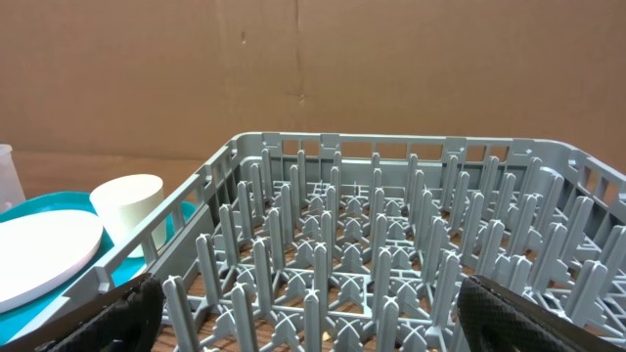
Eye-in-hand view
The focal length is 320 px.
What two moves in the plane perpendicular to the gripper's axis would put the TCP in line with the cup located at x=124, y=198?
Aligning the claw with the cup located at x=124, y=198 in the gripper's frame takes 21.4 centimetres left and 10.4 centimetres down.

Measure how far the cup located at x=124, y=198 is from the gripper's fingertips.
The distance from the fingertips to the cup located at x=124, y=198 is 34.1 centimetres.

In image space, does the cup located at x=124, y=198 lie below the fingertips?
No.

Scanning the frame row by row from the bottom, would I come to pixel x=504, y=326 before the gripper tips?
Yes.

